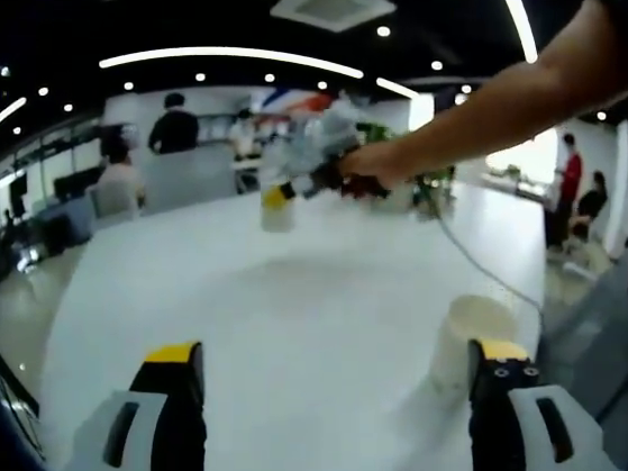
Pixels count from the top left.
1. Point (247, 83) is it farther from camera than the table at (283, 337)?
yep
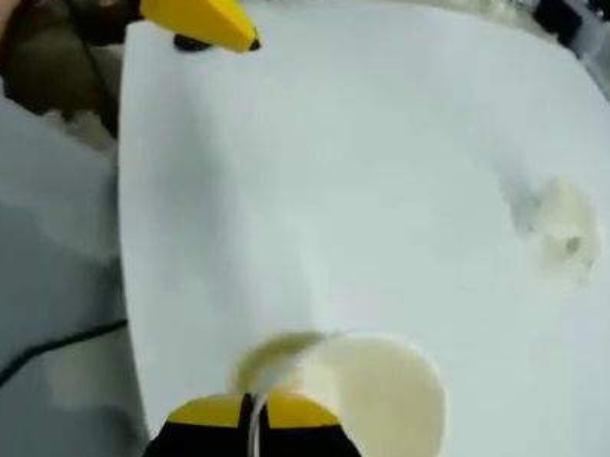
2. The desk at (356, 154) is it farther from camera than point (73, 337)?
yep
